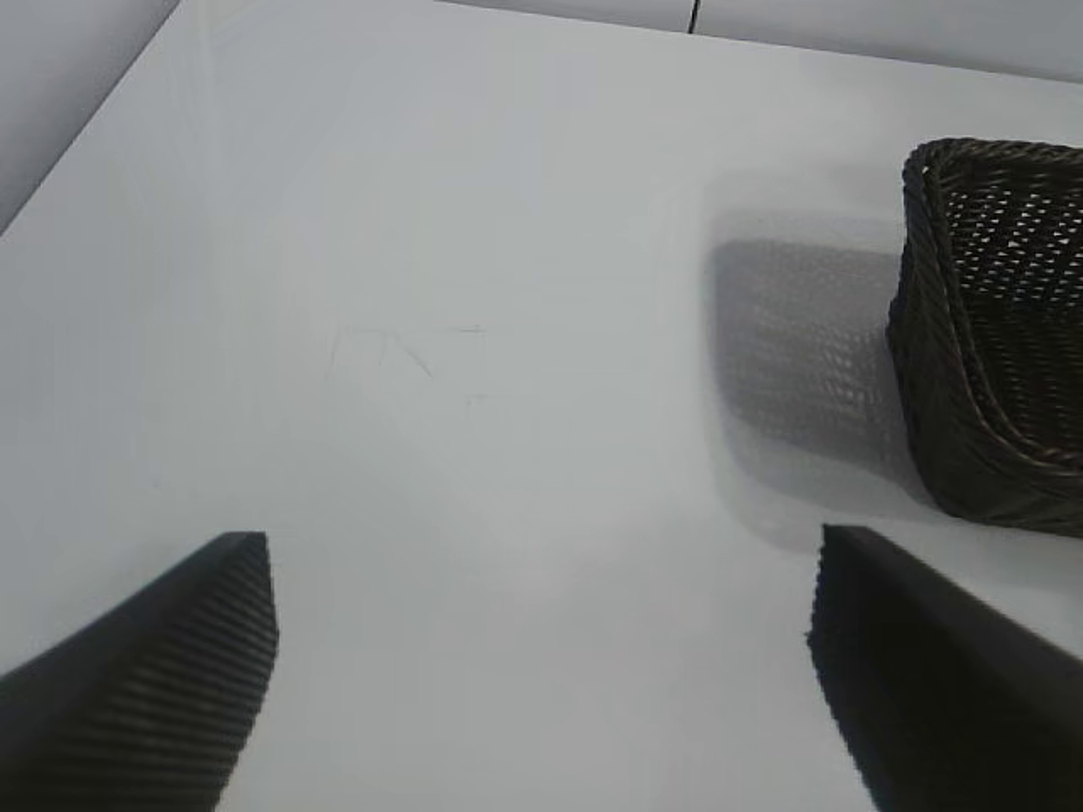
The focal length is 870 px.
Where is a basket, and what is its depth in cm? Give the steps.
Position in the image: (1000, 339)
Edges: (984, 141), (984, 523)
Span in pixels = 523 - 141 = 382 px
Actual span ≈ 19.5 cm
Depth = focal length · actual span / span in pixels = 870 · 19.5 / 382 = 44.4 cm
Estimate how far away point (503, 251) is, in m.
0.492
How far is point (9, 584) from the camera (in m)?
0.350
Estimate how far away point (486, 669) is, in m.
0.349
